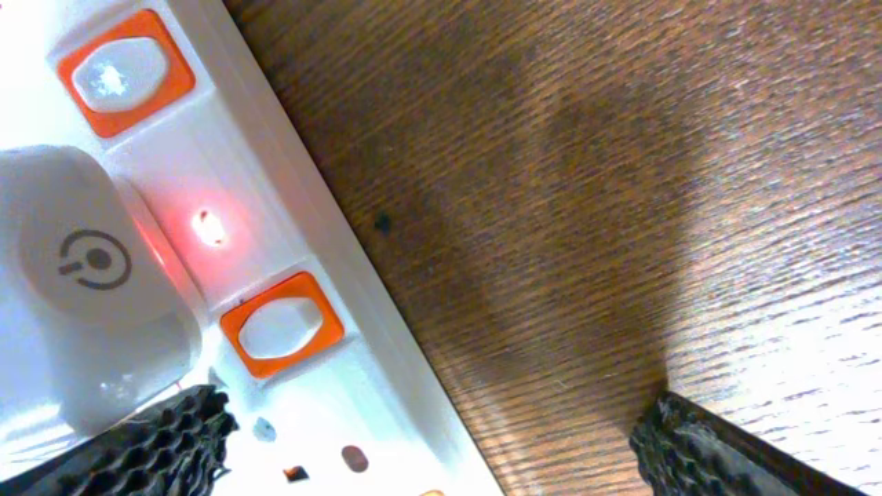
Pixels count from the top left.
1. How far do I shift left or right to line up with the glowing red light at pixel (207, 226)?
left 0.042 m
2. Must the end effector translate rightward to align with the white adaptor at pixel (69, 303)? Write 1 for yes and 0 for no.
0
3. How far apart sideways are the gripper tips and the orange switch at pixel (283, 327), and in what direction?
left 0.029 m
